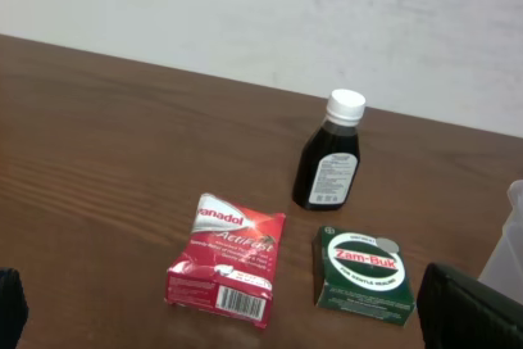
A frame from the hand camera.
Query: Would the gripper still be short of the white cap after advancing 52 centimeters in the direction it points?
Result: no
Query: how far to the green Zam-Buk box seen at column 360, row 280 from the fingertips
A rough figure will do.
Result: 23 centimeters
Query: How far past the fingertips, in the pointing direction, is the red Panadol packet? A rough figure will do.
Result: 13 centimeters
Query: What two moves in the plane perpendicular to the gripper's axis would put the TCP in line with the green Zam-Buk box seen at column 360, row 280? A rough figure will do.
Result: 10 centimeters right, then 14 centimeters down
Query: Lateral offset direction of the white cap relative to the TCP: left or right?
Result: right
